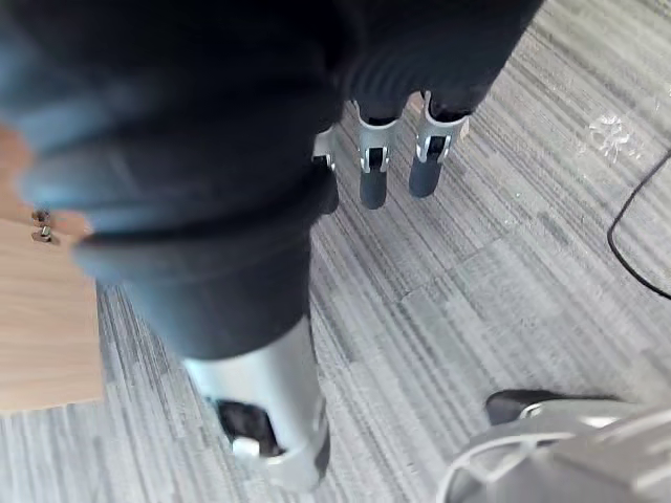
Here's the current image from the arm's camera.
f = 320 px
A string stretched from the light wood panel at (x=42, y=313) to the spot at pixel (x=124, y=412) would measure 31.5 centimetres.
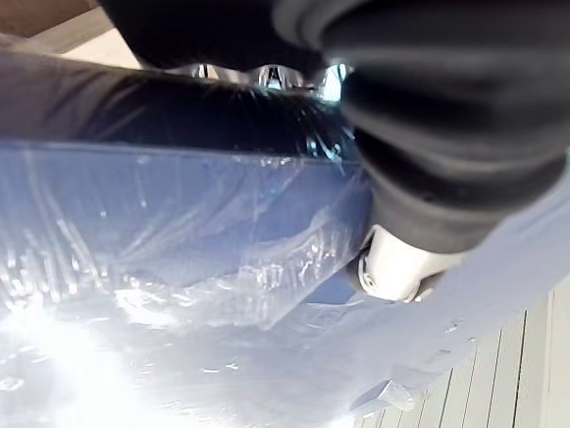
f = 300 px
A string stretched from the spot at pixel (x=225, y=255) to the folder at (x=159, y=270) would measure 1.8 centimetres.
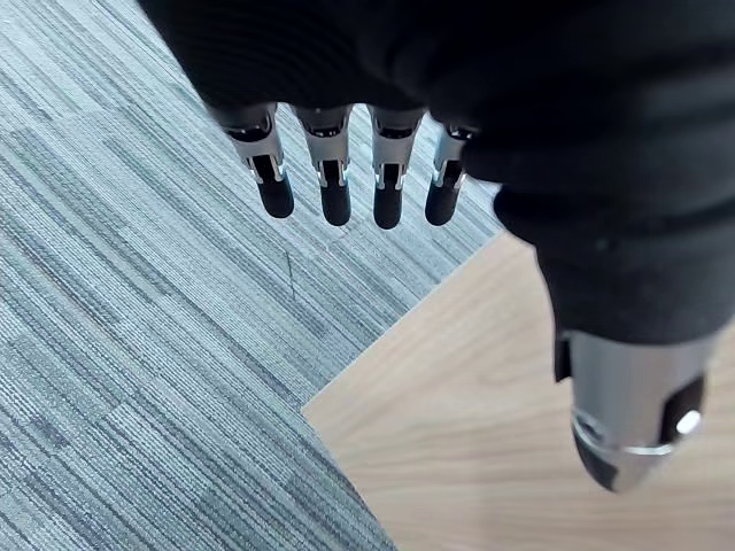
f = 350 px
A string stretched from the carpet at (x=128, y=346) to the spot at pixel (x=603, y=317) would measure 56.3 centimetres.
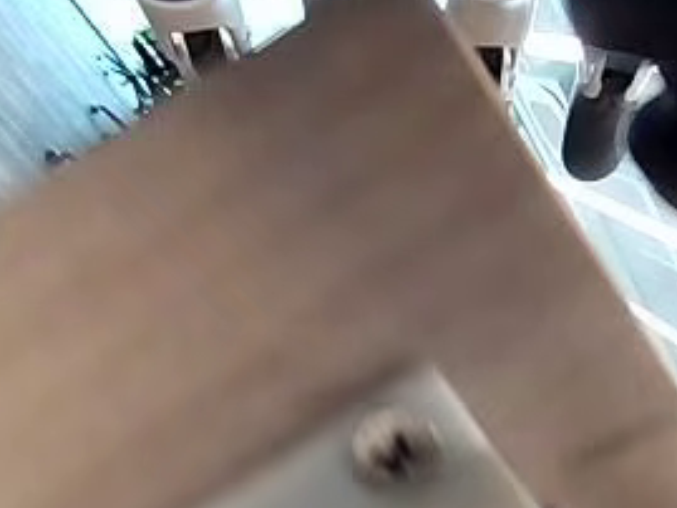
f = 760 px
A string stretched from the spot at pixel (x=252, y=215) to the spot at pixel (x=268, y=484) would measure 3.0 centimetres.
